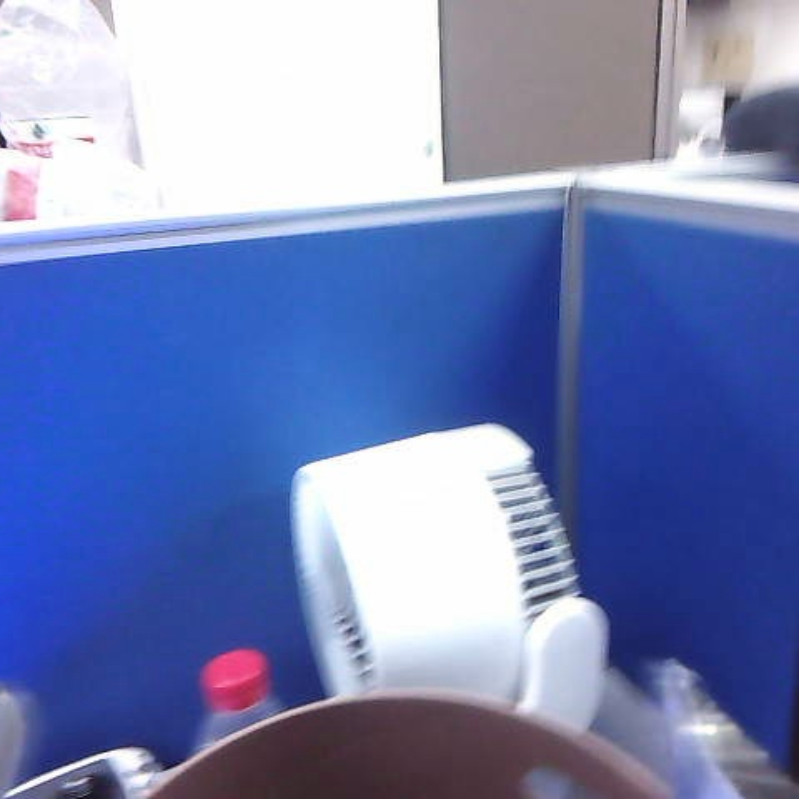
In the photo, does the red cap appear to the left of the hand? Yes or no?
Yes
Left or right: where is the small white fan relative to the jaws?
Right, judging by the image.
if the hand moves 100mm straight ahead, does it still fall short of the red cap
Yes or no?
Yes
